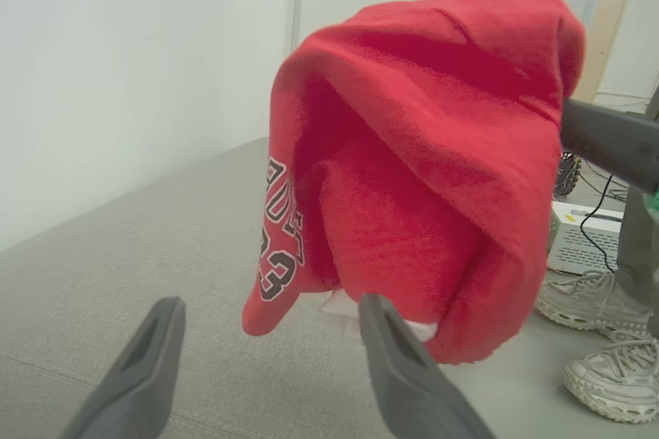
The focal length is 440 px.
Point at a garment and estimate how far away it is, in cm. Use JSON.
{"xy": [414, 149], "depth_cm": 14.8}
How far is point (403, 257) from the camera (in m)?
0.173
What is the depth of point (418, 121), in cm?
14.7
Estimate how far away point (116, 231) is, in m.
0.568
